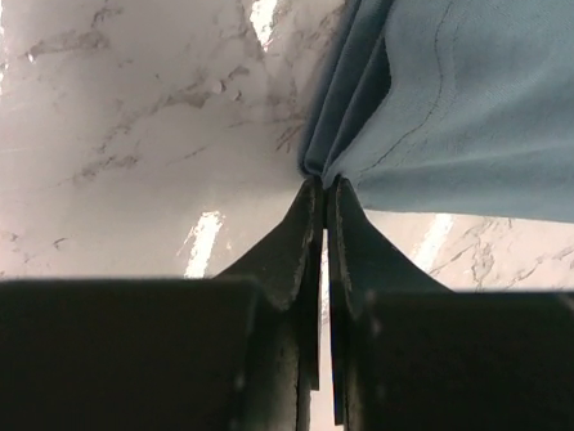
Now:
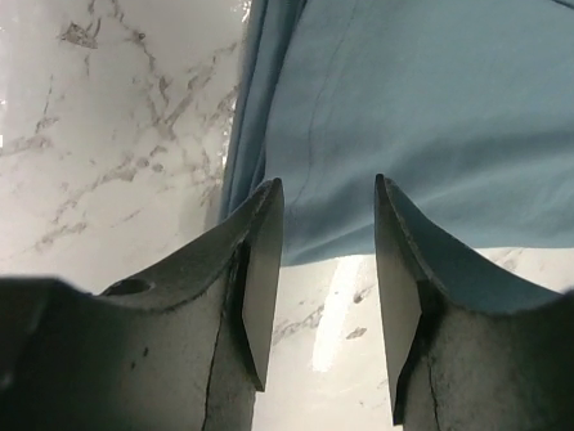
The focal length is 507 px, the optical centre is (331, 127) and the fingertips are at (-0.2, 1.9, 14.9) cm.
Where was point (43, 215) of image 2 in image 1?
[87, 139]
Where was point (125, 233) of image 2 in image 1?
[183, 174]
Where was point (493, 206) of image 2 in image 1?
out of view
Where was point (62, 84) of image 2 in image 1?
out of view
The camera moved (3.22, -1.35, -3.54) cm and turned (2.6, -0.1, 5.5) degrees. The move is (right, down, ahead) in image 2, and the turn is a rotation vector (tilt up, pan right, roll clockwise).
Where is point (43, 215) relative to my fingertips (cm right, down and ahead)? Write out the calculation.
Same point in image 1: (87, 139)
Lens distortion: small
Without the rotation = (87, 139) rotated by (-2.6, 0.1, -5.5) degrees = (91, 185)
Parallax in x = 91 − 43 = 48 px
Pixels from centre = 91 − 331 = -240 px
Depth = (focal length × move right − pixels from centre × move ahead) ÷ parallax = (507 × 3.22 − (-240) × (-3.54)) ÷ 48 = (1632.54 − 849.6) ÷ 48 = 782.94 ÷ 48 = 16.3 cm
Right of the camera = (x − centre x) × depth ÷ focal length = (43 − 331) × 16.3 ÷ 507 = -9.3 cm
Down from the camera = (y − centre y) × depth ÷ focal length = (215 − 127) × 16.3 ÷ 507 = 2.8 cm
Offset = (right, down, depth) − fingertips = (-9.3, 2.8, 16.3) − (-0.2, 1.9, 14.9) = (-9.1, 0.9, 1.4) cm
Would the fingertips close on that exact spot? no
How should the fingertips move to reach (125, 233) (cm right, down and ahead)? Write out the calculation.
Same point in image 1: (183, 174)
Lens distortion: small
Without the rotation = (183, 174) rotated by (-2.6, 0.1, -5.5) degrees = (189, 211)
Parallax in x = 189 − 125 = 64 px
Pixels from centre = 189 − 331 = -142 px
Depth = (focal length × move right − pixels from centre × move ahead) ÷ parallax = (507 × 3.22 − (-142) × (-3.54)) ÷ 64 = (1632.54 − 502.68) ÷ 64 = 1129.86 ÷ 64 = 17.7 cm
Right of the camera = (x − centre x) × depth ÷ focal length = (125 − 331) × 17.7 ÷ 507 = -7.2 cm
Down from the camera = (y − centre y) × depth ÷ focal length = (233 − 127) × 17.7 ÷ 507 = 3.7 cm
Offset = (right, down, depth) − fingertips = (-7.2, 3.7, 17.7) − (-0.2, 1.9, 14.9) = (-7.0, 1.8, 2.8) cm
Would the fingertips close on that exact spot? no
